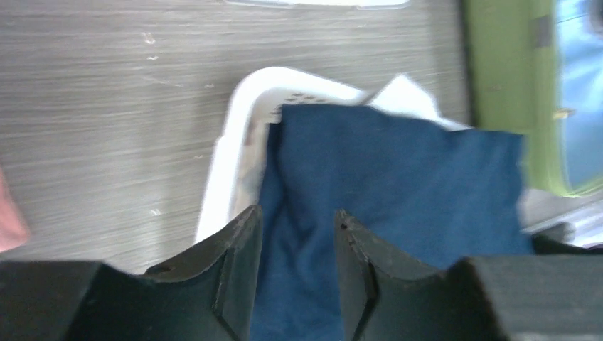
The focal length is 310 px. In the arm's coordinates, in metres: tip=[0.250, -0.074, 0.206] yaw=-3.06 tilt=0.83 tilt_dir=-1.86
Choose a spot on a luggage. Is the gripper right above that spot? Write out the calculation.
Luggage: at (535, 38)
Where the gripper would land: (254, 183)
Gap right in the picture ≈ 0.321 m
Gap up in the picture ≈ 0.145 m
Picture right, in the arm's axes = (cos(yaw), sin(yaw)) = (cos(-3.06), sin(-3.06)) = (-0.997, -0.082)
Picture up, in the arm's axes = (-sin(yaw), cos(yaw)) = (0.082, -0.997)
Move = gap right × picture right + gap up × picture up = 0.321 × (-0.997, -0.082) + 0.145 × (0.082, -0.997) = (-0.308, -0.171) m
Target = tip + move = (0.250, -0.074) + (-0.308, -0.171) = (-0.058, -0.245) m
Length of the move = √((-0.308)² + (-0.171)²) = 0.352 m
Lined up (within 0.02 m)? 0.352 ≥ 0.02, so no
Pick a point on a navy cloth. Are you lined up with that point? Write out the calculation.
Navy cloth: at (426, 180)
Where the gripper would land: (254, 183)
Gap right in the picture ≈ 0.146 m
Gap up in the picture ≈ -0.003 m
Picture right, in the arm's axes = (cos(yaw), sin(yaw)) = (cos(-3.06), sin(-3.06)) = (-0.997, -0.082)
Picture up, in the arm's axes = (-sin(yaw), cos(yaw)) = (0.082, -0.997)
Move = gap right × picture right + gap up × picture up = 0.146 × (-0.997, -0.082) + (-0.003) × (0.082, -0.997) = (-0.146, -0.009) m
Target = tip + move = (0.250, -0.074) + (-0.146, -0.009) = (0.104, -0.083) m
Length of the move = √((-0.146)² + (-0.009)²) = 0.146 m
Lined up (within 0.02 m)? 0.146 ≥ 0.02, so no
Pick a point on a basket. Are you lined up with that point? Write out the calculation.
Basket: at (275, 87)
Where the gripper would land: (254, 183)
Gap right in the picture ≈ 0.018 m
Gap up in the picture ≈ 0.072 m
Picture right, in the arm's axes = (cos(yaw), sin(yaw)) = (cos(-3.06), sin(-3.06)) = (-0.997, -0.082)
Picture up, in the arm's axes = (-sin(yaw), cos(yaw)) = (0.082, -0.997)
Move = gap right × picture right + gap up × picture up = 0.018 × (-0.997, -0.082) + 0.072 × (0.082, -0.997) = (-0.012, -0.073) m
Target = tip + move = (0.250, -0.074) + (-0.012, -0.073) = (0.238, -0.147) m
Length of the move = √((-0.012)² + (-0.073)²) = 0.074 m
Lined up (within 0.02 m)? 0.074 ≥ 0.02, so no
